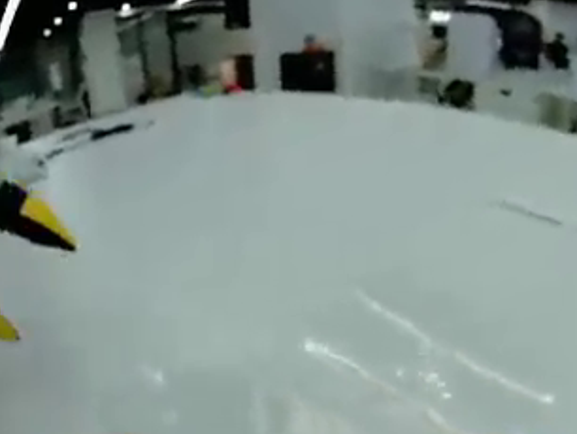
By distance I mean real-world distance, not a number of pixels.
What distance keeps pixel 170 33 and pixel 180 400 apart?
16.963 feet

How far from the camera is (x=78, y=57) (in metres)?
4.147

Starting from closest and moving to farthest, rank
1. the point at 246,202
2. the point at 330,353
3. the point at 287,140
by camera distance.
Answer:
the point at 330,353, the point at 246,202, the point at 287,140

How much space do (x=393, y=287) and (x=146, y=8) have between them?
16.999 feet

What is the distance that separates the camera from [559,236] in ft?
1.224

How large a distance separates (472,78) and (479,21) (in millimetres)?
350

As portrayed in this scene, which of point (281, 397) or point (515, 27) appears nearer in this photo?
point (281, 397)

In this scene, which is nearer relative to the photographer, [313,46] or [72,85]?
[313,46]

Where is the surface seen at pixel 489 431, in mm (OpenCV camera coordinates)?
(113, 118, 179)

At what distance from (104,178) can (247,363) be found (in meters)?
0.538

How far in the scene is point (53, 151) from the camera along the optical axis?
3.223 ft

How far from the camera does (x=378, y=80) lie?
2580 mm

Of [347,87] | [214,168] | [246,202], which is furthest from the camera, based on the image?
[347,87]

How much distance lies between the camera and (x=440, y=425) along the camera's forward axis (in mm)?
189

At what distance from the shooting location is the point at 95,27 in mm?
4122

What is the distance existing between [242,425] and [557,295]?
27.5 cm

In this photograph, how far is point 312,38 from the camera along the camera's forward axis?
99.83 inches

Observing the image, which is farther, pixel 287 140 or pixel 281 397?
pixel 287 140

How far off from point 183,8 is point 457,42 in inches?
147.76

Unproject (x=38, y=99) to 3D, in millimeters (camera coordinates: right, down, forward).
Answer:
(-3013, -1483, 3994)

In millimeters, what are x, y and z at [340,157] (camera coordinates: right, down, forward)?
(86, -100, 657)

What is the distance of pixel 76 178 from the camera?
0.692m

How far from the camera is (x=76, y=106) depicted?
4.257 metres
